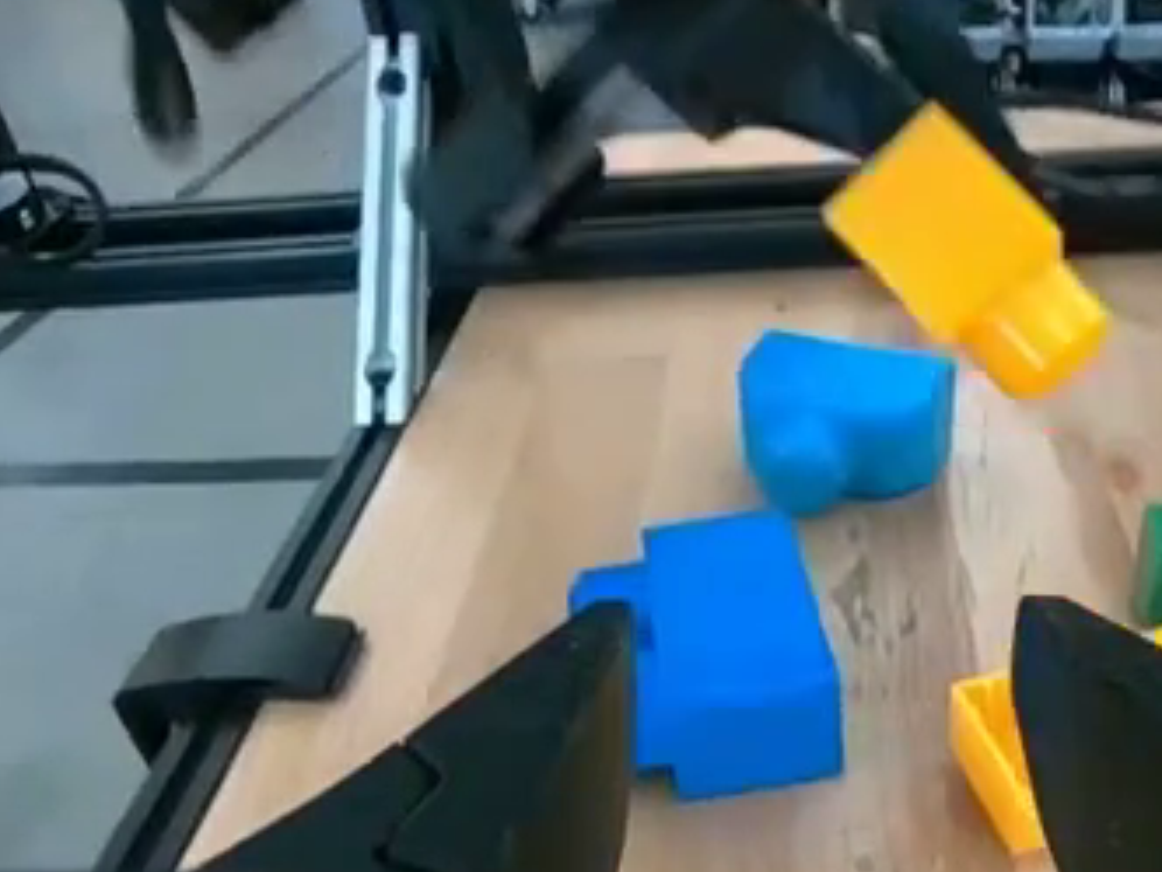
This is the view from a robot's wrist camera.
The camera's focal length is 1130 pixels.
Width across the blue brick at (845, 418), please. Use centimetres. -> 6.3 cm
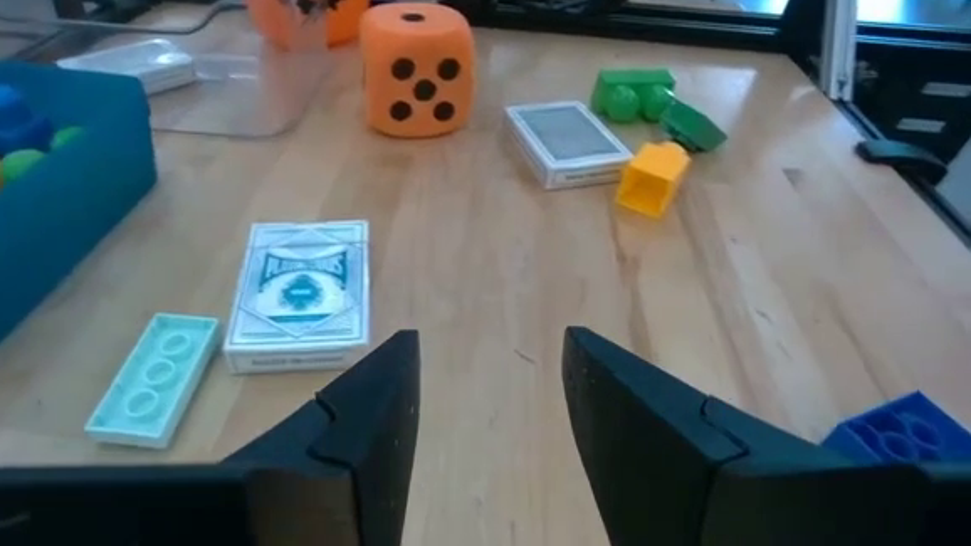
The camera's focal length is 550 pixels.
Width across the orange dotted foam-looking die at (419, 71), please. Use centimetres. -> 8.0 cm
